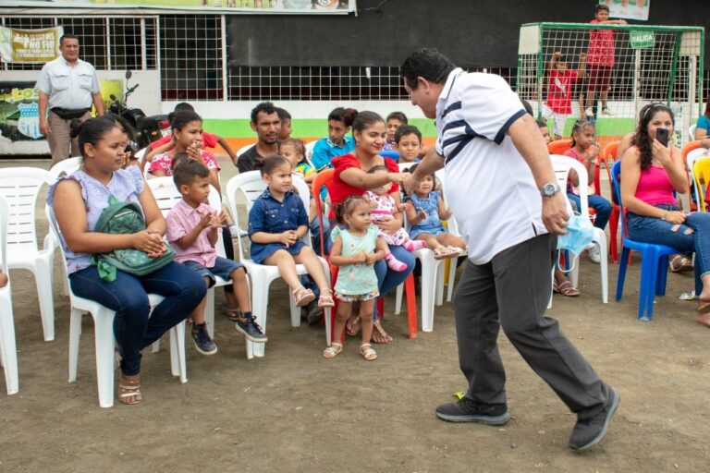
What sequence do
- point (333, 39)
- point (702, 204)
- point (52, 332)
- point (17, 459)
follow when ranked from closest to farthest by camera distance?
point (17, 459) < point (52, 332) < point (702, 204) < point (333, 39)

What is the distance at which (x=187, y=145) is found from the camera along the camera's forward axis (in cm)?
587

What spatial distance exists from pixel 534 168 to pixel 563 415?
4.34 ft

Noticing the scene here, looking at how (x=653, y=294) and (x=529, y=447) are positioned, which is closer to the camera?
(x=529, y=447)

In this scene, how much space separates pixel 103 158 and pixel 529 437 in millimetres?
2450

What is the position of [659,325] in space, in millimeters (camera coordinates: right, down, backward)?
(1970, 577, -5555)

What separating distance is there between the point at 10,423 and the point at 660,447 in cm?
294

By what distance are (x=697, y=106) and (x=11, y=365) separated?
11.0 metres

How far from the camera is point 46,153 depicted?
46.1 feet

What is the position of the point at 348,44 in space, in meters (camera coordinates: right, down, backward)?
(-0.10, -3.08, -13.77)

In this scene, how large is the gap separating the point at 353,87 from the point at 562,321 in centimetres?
905

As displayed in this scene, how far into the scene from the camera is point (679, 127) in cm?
1050

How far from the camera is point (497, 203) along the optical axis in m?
3.55

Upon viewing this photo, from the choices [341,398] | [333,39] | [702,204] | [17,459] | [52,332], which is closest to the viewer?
[17,459]

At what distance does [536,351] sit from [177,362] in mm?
2025

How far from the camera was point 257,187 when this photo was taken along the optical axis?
585 cm

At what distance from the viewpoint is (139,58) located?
13969mm

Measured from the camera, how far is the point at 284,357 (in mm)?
4977

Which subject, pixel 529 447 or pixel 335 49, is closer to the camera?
pixel 529 447

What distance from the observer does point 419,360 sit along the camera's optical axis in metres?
4.89

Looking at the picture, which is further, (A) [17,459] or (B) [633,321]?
(B) [633,321]

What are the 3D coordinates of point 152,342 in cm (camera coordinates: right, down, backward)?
(-105, 55, -444)

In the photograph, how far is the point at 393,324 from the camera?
5637 millimetres
